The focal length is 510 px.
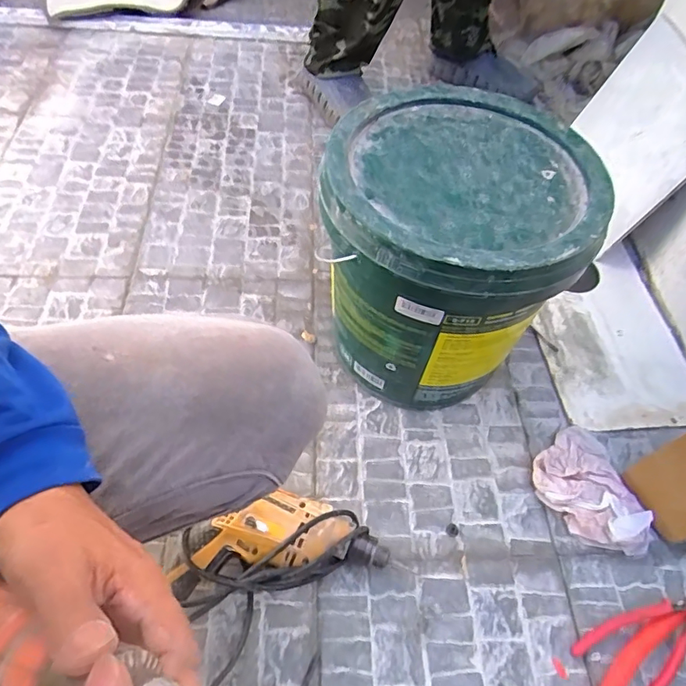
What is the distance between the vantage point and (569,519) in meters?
0.65

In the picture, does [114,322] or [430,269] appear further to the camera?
[430,269]

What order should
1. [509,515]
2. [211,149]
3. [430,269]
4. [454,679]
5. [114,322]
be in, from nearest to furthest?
[114,322] → [430,269] → [454,679] → [509,515] → [211,149]

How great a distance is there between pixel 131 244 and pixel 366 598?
691 millimetres

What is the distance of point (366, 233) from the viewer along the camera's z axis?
0.48 meters

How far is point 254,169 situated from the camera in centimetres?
103.8

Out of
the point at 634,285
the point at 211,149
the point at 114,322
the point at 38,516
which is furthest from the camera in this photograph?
the point at 211,149

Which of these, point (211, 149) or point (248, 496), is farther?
point (211, 149)

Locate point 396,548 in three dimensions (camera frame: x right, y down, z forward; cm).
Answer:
(6.6, 25.4, 63.3)

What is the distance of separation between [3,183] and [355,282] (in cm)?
79.8

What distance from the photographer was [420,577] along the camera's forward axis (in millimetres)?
616

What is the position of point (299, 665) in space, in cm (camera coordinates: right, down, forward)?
(-4.7, 34.9, 55.5)

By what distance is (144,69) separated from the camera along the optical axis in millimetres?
1248

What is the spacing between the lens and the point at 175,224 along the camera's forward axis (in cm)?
93.4

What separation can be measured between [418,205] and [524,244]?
11.2 centimetres

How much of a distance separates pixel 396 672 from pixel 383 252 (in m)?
0.45

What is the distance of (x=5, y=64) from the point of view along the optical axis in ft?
3.94

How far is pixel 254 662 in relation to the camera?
0.55 meters

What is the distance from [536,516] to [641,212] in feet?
1.81

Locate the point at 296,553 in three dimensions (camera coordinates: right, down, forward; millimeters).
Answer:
(-52, 234, 569)

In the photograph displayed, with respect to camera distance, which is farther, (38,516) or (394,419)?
(394,419)

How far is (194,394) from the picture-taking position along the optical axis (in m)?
0.36

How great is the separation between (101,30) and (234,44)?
0.33m
